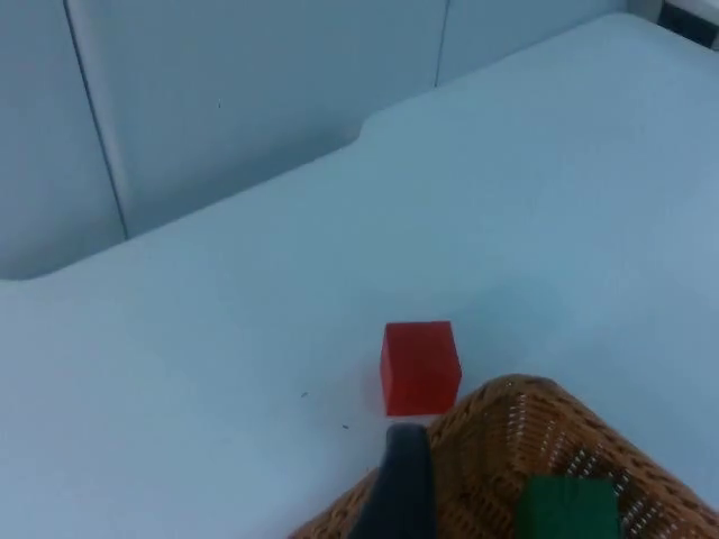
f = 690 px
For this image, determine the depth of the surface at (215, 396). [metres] 0.508m or so.
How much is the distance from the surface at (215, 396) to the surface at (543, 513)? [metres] Close to 0.245m.
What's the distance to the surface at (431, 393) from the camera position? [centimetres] About 47.9cm.
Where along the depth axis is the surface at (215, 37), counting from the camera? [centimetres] Approximately 58.1cm.
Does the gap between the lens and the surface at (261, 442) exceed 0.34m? yes
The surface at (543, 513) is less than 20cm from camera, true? no
